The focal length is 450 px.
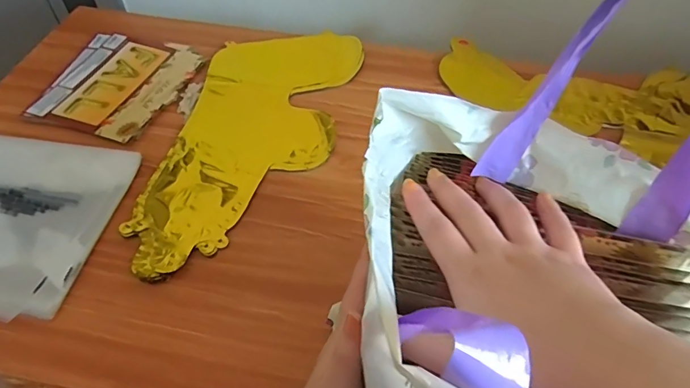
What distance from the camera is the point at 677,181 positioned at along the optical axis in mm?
266

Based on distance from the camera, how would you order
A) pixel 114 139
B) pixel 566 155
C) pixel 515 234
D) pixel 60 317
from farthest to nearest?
pixel 114 139 → pixel 60 317 → pixel 566 155 → pixel 515 234

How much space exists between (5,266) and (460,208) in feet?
1.460

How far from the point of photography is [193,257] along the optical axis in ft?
1.522

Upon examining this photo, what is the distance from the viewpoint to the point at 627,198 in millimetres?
289

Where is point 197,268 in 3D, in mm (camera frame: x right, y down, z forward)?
(-152, 76, 460)

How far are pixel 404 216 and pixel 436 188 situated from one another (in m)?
0.031

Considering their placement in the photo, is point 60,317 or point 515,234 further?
point 60,317

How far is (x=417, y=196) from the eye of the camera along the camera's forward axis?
11.82 inches

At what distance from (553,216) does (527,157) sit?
1.79 inches

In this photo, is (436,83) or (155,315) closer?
(155,315)

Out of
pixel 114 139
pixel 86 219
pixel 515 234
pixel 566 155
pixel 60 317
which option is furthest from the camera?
pixel 114 139

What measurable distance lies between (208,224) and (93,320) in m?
0.139

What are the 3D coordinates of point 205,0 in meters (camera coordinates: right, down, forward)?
(-0.337, -0.469, 1.082)

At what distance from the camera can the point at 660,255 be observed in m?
0.290

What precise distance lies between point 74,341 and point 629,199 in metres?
0.462

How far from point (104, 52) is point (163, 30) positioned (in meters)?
0.100

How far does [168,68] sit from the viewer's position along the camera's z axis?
0.639 m

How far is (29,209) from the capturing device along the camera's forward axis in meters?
0.490

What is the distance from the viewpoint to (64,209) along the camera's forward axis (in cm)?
49.3

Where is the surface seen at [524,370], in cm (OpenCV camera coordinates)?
(6.0, 5.9, 15.0)

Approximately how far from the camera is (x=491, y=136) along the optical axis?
0.299 meters
